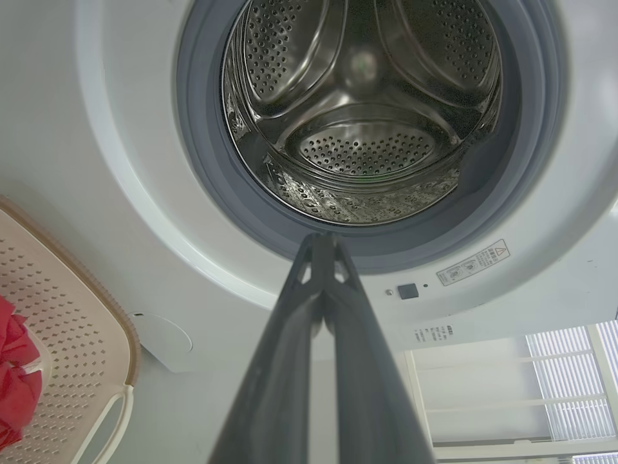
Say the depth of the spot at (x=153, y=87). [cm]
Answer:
30.4 cm.
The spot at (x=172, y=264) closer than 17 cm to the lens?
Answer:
Nope.
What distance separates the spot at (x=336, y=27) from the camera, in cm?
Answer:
56.9 cm.
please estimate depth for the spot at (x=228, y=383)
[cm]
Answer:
74.8 cm.
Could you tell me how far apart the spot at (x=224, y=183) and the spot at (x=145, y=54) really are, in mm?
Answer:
138 mm.
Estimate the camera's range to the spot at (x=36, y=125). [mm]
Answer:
327 mm.
